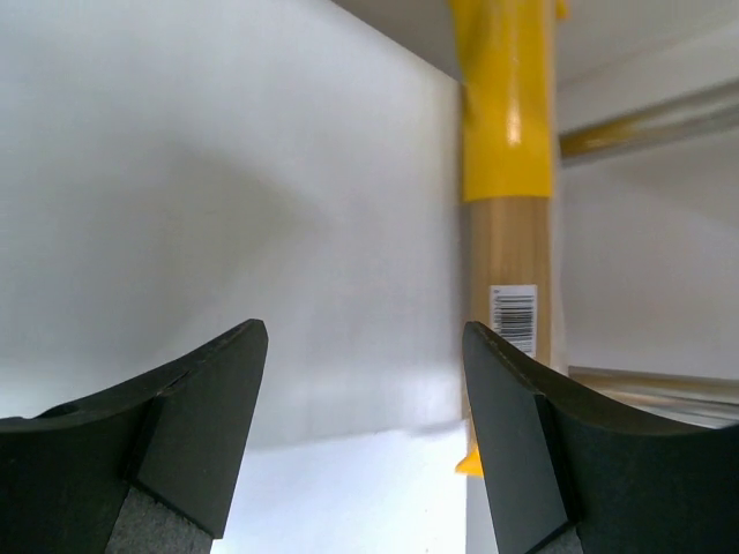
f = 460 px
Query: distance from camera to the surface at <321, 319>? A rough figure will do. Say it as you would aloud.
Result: Nineteen centimetres.
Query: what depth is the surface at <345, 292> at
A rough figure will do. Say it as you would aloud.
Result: Twenty centimetres.
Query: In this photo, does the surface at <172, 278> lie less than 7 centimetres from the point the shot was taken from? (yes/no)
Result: No.
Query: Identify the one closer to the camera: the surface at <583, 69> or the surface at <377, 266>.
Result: The surface at <377, 266>.
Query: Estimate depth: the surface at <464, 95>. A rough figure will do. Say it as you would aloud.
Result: Twenty-six centimetres.
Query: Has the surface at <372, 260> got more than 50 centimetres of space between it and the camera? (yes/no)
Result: No.
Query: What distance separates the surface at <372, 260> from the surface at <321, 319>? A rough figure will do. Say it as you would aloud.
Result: Four centimetres.
